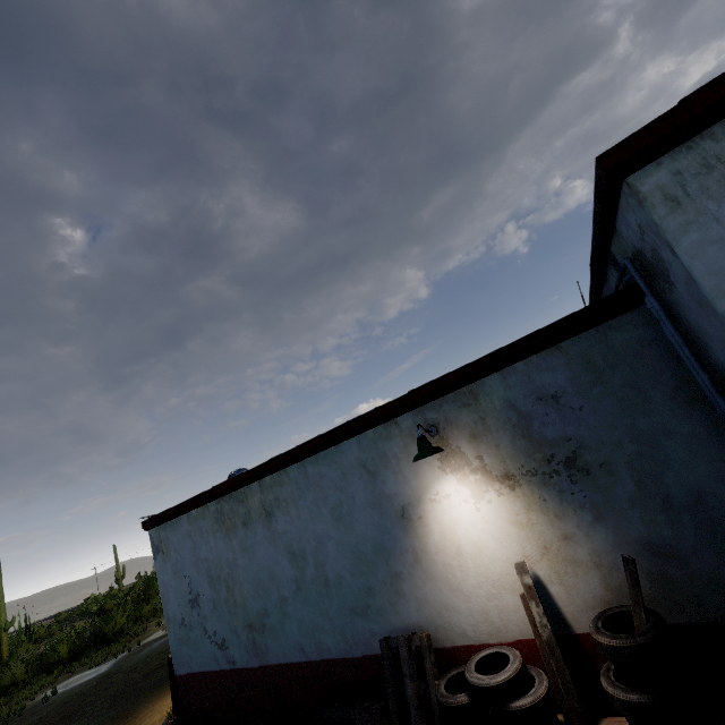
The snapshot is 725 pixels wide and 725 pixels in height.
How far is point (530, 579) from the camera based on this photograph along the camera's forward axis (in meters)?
4.44

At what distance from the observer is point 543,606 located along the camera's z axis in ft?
14.6

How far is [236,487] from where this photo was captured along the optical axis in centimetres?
736

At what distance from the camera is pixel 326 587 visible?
6141 millimetres

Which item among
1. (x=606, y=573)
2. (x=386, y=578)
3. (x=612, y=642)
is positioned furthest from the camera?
(x=386, y=578)

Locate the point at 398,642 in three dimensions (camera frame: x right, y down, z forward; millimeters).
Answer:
(509, 4000, 5172)

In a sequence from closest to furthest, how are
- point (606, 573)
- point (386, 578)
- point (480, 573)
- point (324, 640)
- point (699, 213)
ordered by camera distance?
1. point (699, 213)
2. point (606, 573)
3. point (480, 573)
4. point (386, 578)
5. point (324, 640)

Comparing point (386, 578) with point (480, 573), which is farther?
point (386, 578)

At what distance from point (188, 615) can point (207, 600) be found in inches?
32.2

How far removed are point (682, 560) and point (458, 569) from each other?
2497 millimetres

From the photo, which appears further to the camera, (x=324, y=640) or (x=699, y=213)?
(x=324, y=640)

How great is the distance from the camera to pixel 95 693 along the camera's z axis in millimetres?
13453

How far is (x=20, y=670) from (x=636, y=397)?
31913 millimetres

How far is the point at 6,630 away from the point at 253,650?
157ft

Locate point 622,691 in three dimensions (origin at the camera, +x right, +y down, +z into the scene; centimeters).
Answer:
(239, 302, 333)

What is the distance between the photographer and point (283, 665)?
6535 millimetres

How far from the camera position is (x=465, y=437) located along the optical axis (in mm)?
5070

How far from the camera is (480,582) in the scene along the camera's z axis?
4855 millimetres

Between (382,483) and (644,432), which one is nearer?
(644,432)

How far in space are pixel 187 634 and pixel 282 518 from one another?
162 inches

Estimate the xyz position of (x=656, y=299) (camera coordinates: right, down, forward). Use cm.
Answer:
(280, -60, 345)

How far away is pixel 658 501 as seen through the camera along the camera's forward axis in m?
3.95

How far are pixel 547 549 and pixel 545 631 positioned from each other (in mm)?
876
